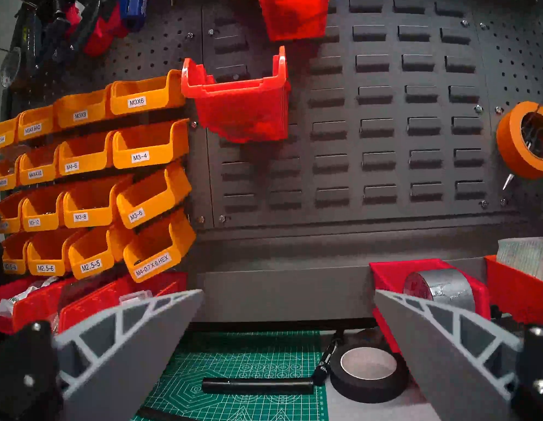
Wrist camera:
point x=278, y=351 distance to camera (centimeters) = 44.0
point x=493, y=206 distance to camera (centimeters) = 37.5
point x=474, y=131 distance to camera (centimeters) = 37.2
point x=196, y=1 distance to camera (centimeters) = 41.3
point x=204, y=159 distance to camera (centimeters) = 42.7
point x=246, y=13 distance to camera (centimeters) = 40.3
